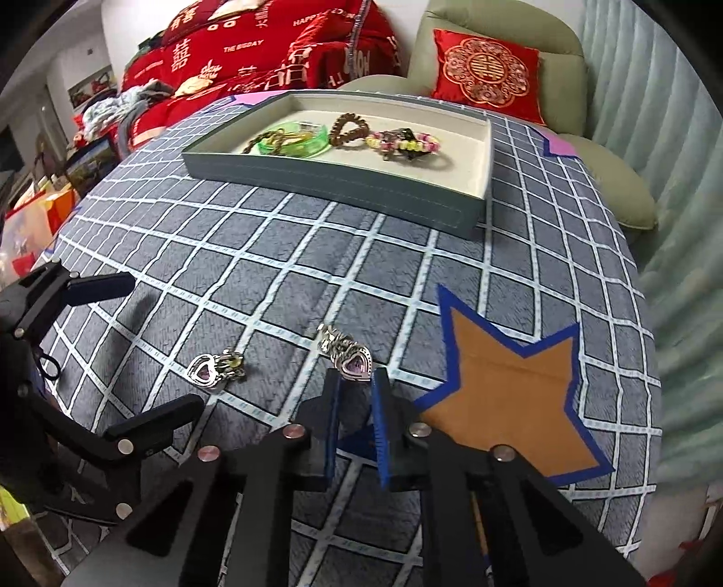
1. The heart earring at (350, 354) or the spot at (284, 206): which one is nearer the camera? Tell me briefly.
Pretty sure it's the heart earring at (350, 354).
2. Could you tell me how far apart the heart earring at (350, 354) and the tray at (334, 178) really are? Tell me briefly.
Around 13 cm, point to point.
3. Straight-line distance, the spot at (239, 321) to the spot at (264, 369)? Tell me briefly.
Best guess: 3 cm.
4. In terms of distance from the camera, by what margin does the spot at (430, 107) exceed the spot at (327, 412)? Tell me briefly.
It's 17 cm farther away.
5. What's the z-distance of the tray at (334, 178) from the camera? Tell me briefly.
Approximately 18 cm.
